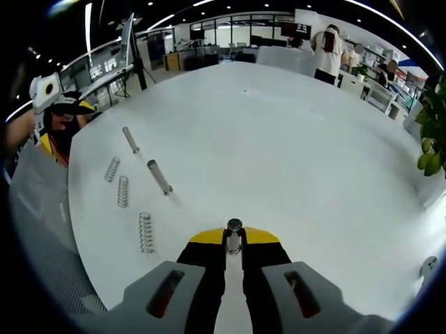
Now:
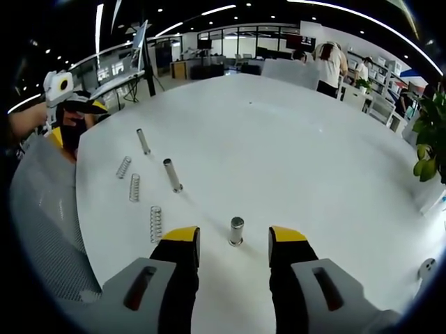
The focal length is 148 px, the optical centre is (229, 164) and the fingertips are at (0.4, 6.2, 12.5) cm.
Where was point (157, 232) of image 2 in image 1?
[147, 241]
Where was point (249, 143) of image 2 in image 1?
[245, 135]
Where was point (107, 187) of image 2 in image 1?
[98, 191]
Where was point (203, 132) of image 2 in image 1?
[194, 125]
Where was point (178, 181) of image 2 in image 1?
[167, 182]
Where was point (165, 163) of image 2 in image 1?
[149, 165]
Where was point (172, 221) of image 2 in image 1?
[163, 228]
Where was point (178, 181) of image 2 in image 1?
[167, 183]
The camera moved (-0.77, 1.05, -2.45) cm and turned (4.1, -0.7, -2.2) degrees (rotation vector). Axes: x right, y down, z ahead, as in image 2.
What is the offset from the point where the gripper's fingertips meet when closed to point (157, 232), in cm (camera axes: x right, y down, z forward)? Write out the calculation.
In image 1: (147, 241)
Lens distortion: too large to triangulate
Depth by eye ~ 16.3 cm
Right of the camera ~ -9.5 cm
Down from the camera ~ 9.1 cm
From the fingertips = (right, down, depth) - fingertips = (-9.5, 9.1, 16.3) - (0.4, 6.2, 12.5) = (-9.9, 2.9, 3.8) cm
Between the fingers? no
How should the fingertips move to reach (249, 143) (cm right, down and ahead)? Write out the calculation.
In image 1: (245, 135)
Lens distortion: small
Corrected for the turn = (245, 135) rotated by (-4.1, 0.7, 2.2) degrees = (248, 146)
Parallax in y = 146 - 143 = 3 px, too small to triangulate
Depth by eye ~ 30.6 cm
Right of the camera ~ 4.3 cm
Down from the camera ~ -4.3 cm
From the fingertips = (right, down, depth) - fingertips = (4.3, -4.3, 30.6) - (0.4, 6.2, 12.5) = (3.9, -10.5, 18.1) cm
Between the fingers? no
